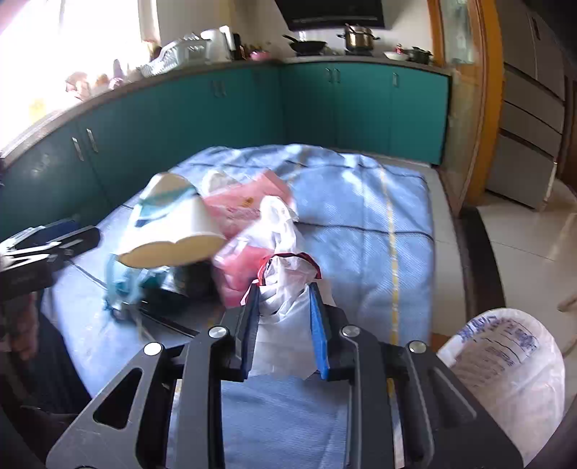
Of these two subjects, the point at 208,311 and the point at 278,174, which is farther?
the point at 278,174

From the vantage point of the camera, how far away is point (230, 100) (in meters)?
1.07

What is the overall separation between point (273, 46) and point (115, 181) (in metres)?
1.99

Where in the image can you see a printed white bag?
(505, 378)

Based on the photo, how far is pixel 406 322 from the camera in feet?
0.53

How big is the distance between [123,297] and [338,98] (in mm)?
1711

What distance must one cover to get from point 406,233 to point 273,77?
1.64 meters

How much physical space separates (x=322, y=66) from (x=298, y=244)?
167.7 centimetres

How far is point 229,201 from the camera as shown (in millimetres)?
257

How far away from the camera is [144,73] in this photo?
33.90 inches

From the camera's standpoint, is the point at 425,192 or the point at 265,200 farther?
the point at 425,192

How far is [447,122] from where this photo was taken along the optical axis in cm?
112.6

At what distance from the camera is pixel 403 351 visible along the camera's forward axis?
0.215 ft

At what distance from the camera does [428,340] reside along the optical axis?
14.5 centimetres

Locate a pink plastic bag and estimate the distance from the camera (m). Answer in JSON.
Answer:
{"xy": [245, 209], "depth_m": 0.255}

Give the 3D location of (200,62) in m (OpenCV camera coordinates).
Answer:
(-0.451, -0.907, 0.847)

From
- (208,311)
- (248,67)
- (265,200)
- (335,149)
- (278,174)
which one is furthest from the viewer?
(335,149)

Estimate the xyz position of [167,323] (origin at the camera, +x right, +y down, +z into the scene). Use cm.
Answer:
(-11.6, 8.8, 18.2)

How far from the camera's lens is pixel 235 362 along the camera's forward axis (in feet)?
0.22
